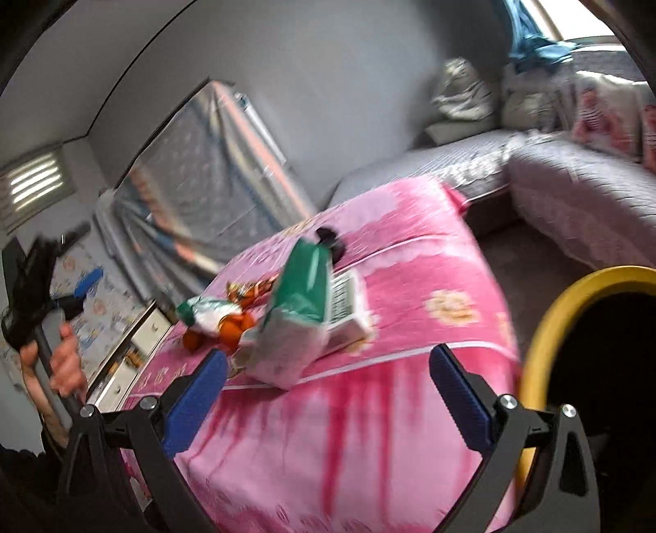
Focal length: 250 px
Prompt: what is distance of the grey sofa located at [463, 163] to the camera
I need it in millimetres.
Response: Looks like 902 millimetres.

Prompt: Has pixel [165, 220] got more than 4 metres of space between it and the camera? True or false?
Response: False.

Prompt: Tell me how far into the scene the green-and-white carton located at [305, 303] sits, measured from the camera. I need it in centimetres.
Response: It's about 20.2 centimetres away.

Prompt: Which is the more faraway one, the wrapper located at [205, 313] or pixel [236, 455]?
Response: The wrapper located at [205, 313], by depth.

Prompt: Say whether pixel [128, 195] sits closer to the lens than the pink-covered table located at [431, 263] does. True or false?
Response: False.

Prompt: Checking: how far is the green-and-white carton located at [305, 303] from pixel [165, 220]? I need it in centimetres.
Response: The distance is about 202.1 centimetres.

